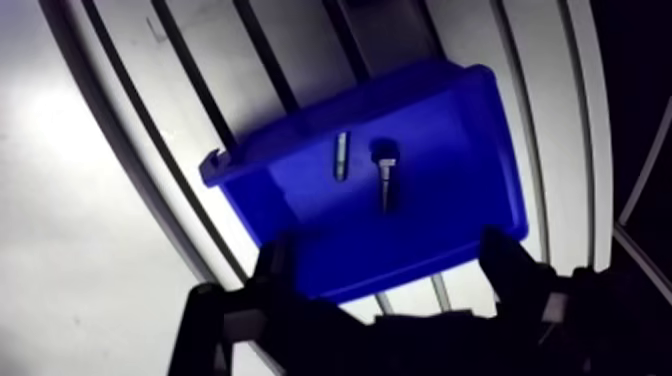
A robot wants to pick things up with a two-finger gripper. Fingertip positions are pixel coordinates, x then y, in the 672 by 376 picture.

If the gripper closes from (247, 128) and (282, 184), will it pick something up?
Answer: No

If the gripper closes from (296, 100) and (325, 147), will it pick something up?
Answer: Yes

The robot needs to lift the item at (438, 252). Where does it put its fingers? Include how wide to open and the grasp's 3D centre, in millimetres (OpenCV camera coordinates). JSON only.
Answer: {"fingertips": [[361, 57], [386, 140]], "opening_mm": 48, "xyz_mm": [28, -48, 196]}

